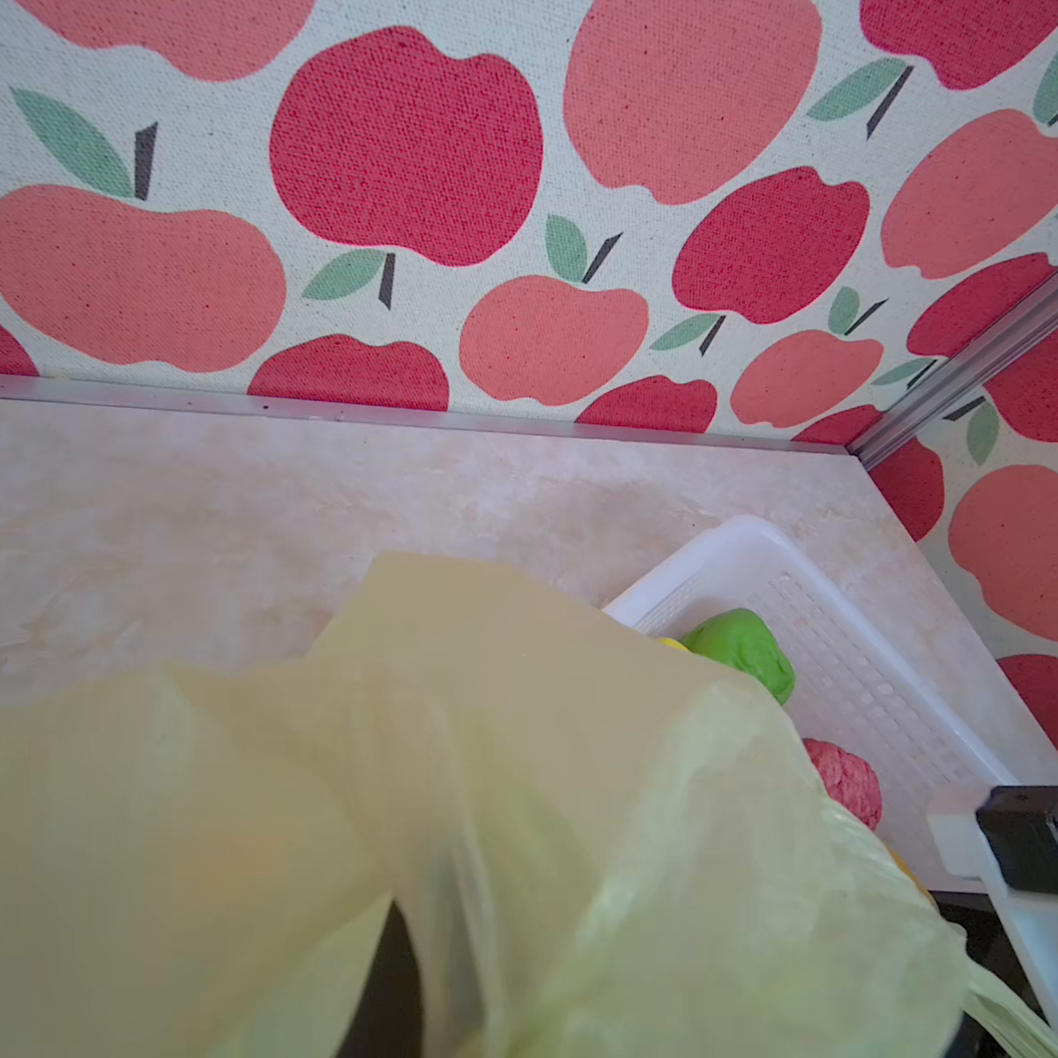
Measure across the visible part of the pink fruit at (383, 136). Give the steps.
Physical size ≈ 18.0 cm
Endpoints: (276, 115), (541, 169)
Size in pixels = √((541 − 276)² + (169 − 115)²) = 270 px
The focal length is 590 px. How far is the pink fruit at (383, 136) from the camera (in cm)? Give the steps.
Distance from the camera = focal length × physical size / size in pixels = 590 × 18.0 / 270 = 39.3 cm
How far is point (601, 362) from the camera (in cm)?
58.0
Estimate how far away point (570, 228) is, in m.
0.46
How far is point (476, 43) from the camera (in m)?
0.35
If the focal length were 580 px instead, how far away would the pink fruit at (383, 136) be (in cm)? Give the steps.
Distance from the camera = focal length × physical size / size in pixels = 580 × 18.0 / 270 = 38.7 cm
